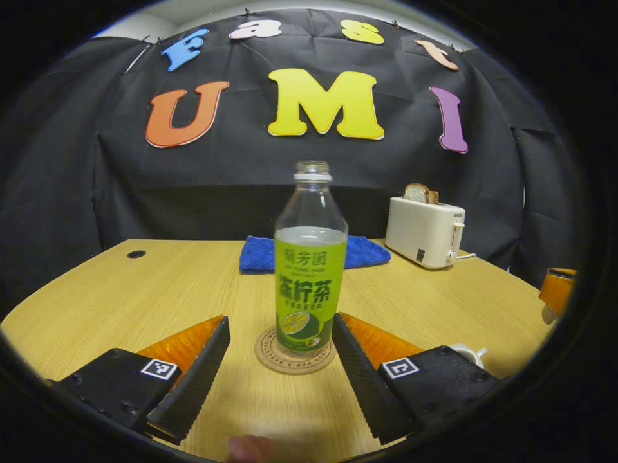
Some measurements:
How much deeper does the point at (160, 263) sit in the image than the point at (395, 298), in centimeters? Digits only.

6.4

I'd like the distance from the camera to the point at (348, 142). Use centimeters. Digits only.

53.0

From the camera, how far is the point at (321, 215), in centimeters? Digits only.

14.6

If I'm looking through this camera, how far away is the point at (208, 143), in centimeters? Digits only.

48.7

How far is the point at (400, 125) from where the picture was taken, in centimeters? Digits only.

52.1

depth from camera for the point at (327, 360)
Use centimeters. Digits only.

16.6

